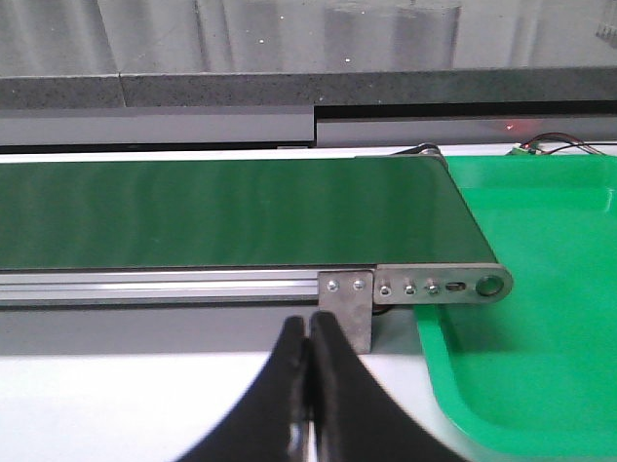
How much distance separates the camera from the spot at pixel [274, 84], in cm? Approx. 54.1 centimeters
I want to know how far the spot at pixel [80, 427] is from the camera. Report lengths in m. Approx. 0.279 meters
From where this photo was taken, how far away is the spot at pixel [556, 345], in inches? Approx. 12.7 inches
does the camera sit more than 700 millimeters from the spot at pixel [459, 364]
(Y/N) N
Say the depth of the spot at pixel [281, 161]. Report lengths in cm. Approx. 40.8 centimeters
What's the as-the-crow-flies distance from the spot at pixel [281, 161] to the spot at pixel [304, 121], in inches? Approx. 7.5 inches
